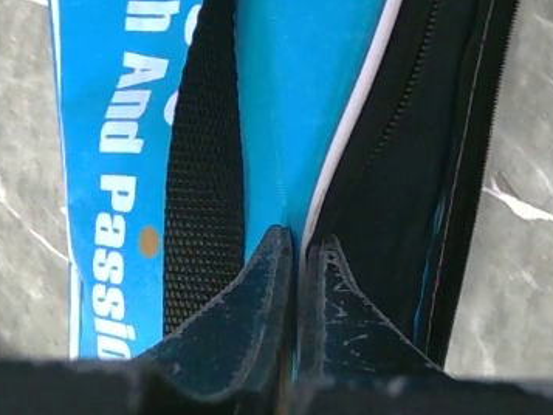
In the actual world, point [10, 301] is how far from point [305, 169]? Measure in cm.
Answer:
Approximately 29.4 cm.
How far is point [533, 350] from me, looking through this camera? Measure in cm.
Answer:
Approximately 31.6 cm.
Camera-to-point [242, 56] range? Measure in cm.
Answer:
Approximately 16.0 cm.
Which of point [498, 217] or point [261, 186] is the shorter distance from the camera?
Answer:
Point [261, 186].
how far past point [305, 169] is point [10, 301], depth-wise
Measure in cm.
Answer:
Approximately 24.3 cm.
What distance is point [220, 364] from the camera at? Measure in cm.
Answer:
Approximately 8.0 cm.
